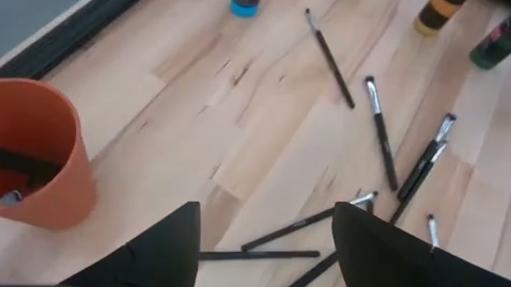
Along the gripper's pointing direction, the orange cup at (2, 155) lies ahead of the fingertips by eleven centimetres.
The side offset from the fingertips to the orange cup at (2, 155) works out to sixteen centimetres left.
